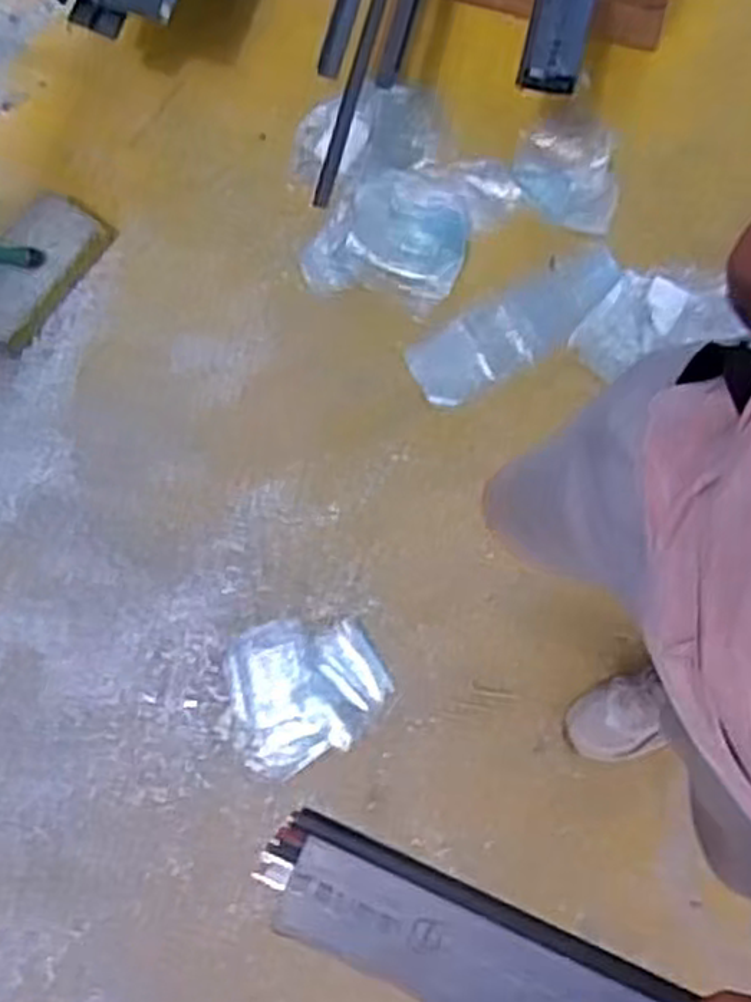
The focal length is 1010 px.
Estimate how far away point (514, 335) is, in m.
1.535
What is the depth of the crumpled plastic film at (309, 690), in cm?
148.5
